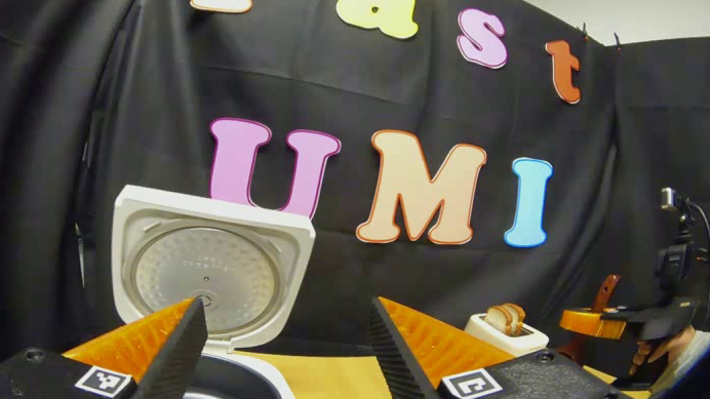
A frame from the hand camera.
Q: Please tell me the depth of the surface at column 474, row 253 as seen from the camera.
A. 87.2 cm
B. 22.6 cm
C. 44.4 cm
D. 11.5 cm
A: A. 87.2 cm
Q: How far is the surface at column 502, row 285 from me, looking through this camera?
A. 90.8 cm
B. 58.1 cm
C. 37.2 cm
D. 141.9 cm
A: A. 90.8 cm
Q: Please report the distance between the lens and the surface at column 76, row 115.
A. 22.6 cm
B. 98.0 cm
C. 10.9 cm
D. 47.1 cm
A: D. 47.1 cm
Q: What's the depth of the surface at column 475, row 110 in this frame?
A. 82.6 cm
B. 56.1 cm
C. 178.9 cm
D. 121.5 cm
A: A. 82.6 cm
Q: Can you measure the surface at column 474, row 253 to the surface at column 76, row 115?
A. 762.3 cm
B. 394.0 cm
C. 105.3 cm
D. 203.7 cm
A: C. 105.3 cm
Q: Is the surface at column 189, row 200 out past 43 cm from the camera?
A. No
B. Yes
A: A. No
